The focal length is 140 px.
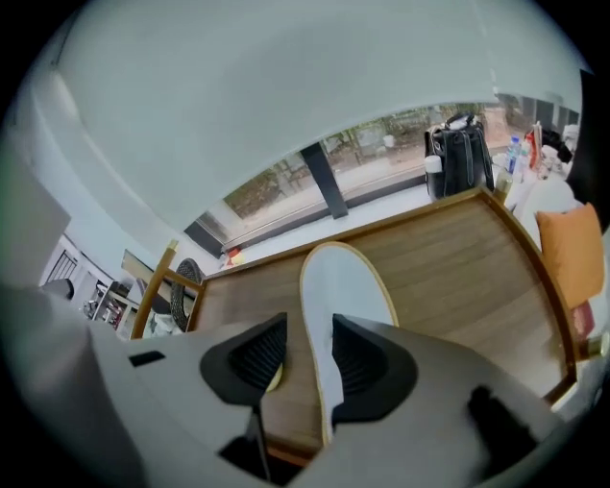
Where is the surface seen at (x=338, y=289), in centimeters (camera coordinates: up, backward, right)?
(-5.5, -16.9, 4.1)

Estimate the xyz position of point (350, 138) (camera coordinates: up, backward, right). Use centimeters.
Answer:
(55.1, -64.0, 23.3)

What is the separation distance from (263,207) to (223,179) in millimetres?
446

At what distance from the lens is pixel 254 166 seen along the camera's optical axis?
0.478 metres

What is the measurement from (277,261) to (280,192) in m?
0.690

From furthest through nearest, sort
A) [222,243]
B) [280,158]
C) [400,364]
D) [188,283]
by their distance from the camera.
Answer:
[222,243]
[280,158]
[188,283]
[400,364]

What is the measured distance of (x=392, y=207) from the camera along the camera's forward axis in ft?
1.906

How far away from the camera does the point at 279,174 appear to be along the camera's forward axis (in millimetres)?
768

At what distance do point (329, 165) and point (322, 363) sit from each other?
0.584 meters

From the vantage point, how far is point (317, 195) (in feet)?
2.615

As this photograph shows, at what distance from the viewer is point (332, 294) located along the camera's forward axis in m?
0.169

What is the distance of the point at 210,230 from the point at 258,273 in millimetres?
951

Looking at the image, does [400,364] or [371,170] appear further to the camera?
[371,170]

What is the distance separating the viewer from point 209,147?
41.4 centimetres

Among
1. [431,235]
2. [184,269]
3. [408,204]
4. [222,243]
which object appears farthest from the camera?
[222,243]

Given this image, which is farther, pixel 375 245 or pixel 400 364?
pixel 375 245

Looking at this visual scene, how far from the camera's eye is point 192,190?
545 millimetres

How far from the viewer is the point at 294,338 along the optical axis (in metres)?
0.176

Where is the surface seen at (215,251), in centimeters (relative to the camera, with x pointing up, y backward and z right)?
(-5.4, -99.5, -67.2)

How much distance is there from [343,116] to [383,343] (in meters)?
0.527

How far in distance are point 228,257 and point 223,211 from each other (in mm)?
353

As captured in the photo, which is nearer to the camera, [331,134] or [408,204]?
[331,134]

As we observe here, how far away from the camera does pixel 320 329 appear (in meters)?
0.156
